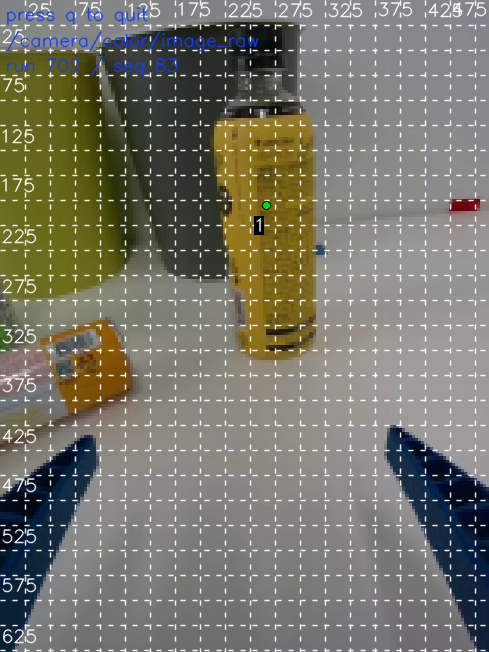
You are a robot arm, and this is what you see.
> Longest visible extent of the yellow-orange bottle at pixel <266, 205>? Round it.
20 cm
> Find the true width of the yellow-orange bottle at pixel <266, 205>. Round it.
6 cm
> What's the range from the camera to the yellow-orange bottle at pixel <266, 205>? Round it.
24 cm
